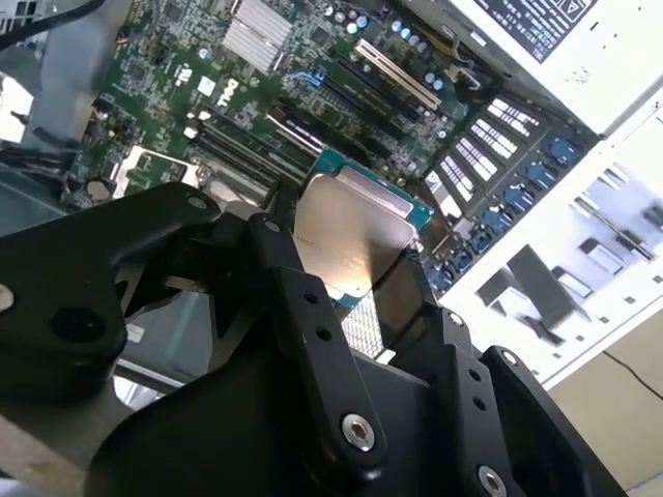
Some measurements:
larger camera distance point [645, 355] or the cpu @ [346, 242]: point [645, 355]
more distant of point [83, 21] / point [396, 313]: point [83, 21]
depth separation point [311, 384] to point [625, 416]: 1936 mm
